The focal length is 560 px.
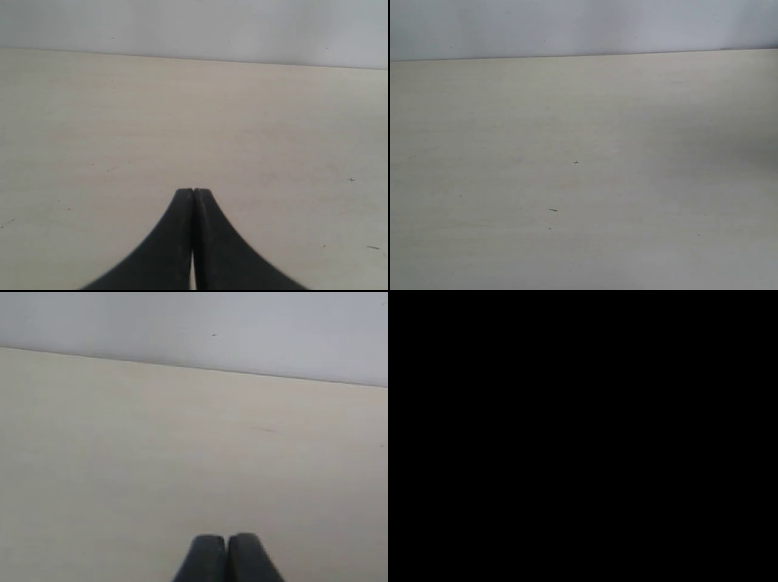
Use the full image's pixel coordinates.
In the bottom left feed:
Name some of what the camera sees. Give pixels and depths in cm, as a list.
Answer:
- table [200, 454]: 50.9 cm

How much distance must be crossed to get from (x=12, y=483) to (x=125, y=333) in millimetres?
269

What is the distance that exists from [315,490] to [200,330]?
0.883 ft

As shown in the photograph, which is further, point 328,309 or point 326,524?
point 328,309

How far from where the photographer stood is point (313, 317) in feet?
2.041

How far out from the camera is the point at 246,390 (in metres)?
0.625

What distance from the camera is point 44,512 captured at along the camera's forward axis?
0.431 metres

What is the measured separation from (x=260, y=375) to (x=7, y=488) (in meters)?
0.329

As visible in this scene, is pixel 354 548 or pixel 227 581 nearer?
pixel 227 581

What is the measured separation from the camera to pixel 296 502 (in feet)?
1.484

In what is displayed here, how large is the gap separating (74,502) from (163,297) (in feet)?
0.968

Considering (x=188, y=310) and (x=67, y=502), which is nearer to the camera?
(x=67, y=502)

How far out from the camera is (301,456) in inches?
20.11

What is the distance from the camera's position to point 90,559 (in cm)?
38.8

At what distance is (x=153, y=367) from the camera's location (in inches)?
26.05

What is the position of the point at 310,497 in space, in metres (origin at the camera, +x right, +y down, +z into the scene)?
(0.096, 0.050, 0.457)

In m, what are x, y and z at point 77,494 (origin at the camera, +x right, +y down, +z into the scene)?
(-0.092, 0.045, 0.451)

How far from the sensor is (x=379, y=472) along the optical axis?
0.491 metres
